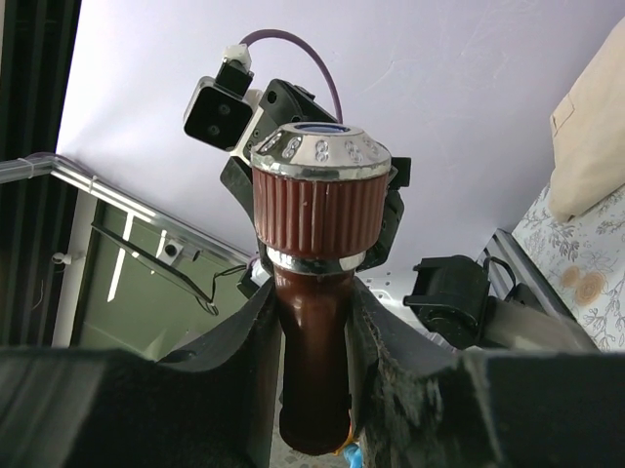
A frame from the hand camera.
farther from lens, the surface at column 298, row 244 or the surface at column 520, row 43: the surface at column 520, row 43
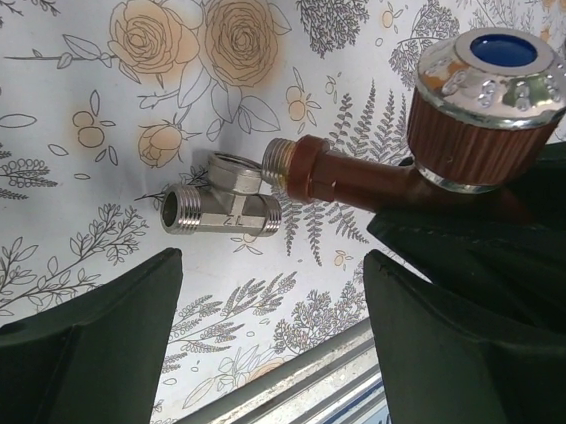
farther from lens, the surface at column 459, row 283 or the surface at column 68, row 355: the surface at column 459, row 283
